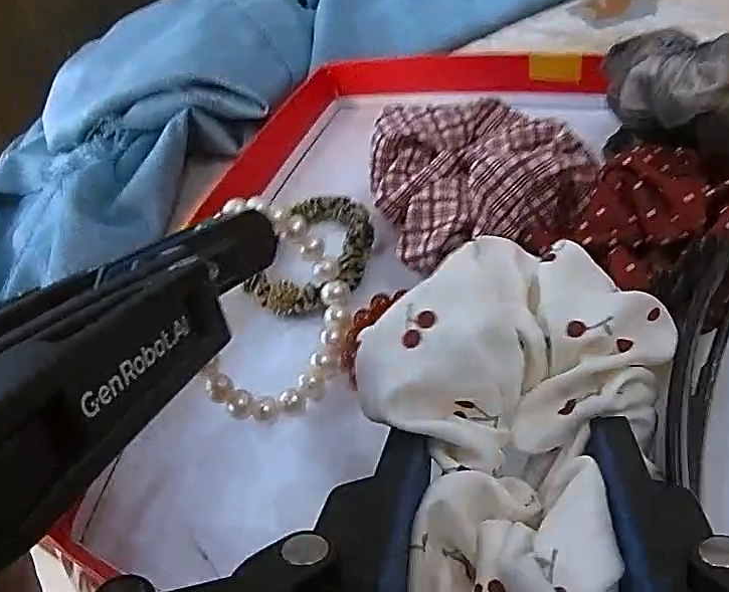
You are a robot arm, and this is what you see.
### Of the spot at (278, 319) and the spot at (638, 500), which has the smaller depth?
spot at (638, 500)

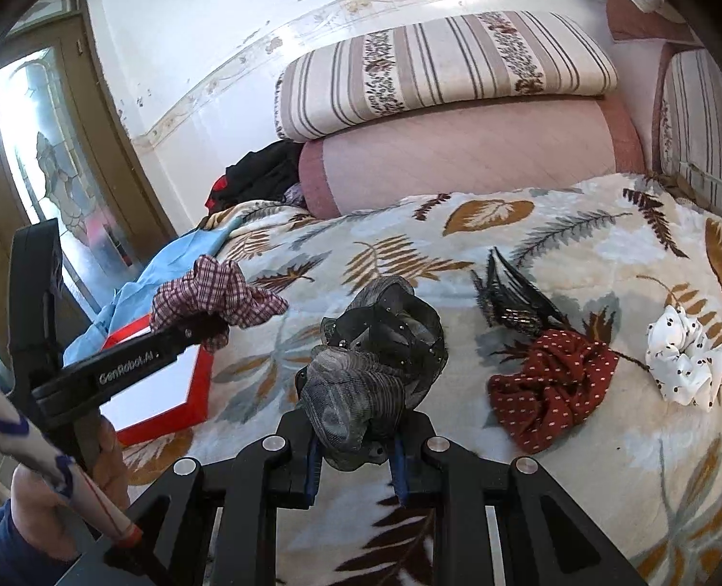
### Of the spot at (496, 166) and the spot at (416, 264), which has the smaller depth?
spot at (416, 264)

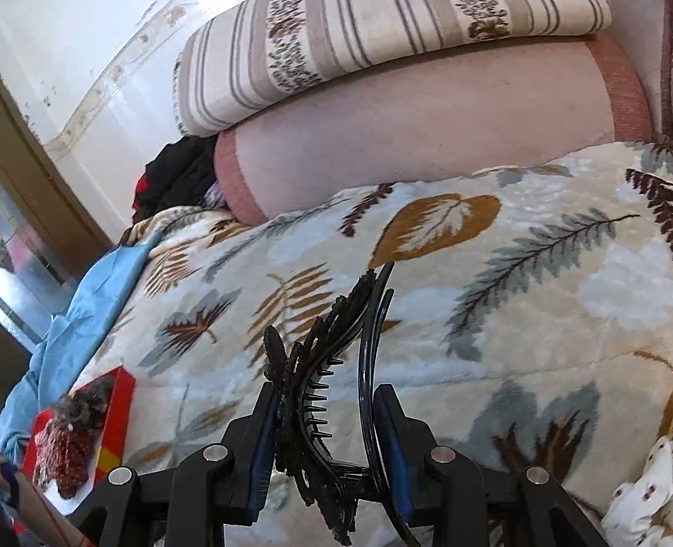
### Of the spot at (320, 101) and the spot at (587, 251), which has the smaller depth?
spot at (587, 251)

